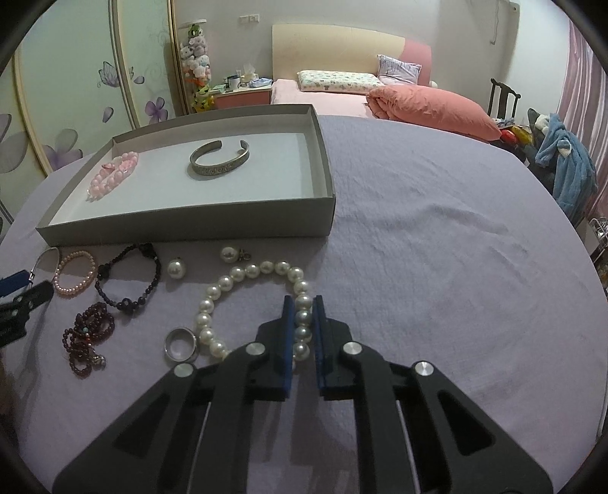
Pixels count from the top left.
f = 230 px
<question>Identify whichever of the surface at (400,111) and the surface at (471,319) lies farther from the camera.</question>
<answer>the surface at (400,111)</answer>
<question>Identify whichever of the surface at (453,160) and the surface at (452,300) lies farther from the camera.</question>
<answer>the surface at (453,160)</answer>
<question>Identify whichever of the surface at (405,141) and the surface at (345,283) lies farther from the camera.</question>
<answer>the surface at (405,141)</answer>
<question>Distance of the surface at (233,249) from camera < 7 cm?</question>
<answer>no</answer>
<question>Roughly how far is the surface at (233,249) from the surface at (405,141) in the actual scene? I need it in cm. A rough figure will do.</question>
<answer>28 cm</answer>
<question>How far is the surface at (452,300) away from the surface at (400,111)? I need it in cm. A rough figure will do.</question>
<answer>107 cm</answer>
